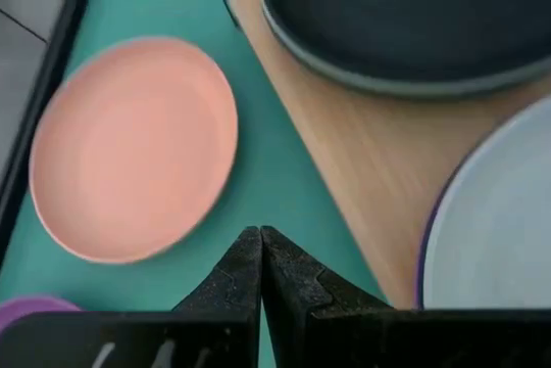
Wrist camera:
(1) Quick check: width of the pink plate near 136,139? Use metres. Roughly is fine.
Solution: Close to 0.19 m.
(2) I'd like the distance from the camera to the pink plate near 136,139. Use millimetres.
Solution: Its depth is about 293 mm.
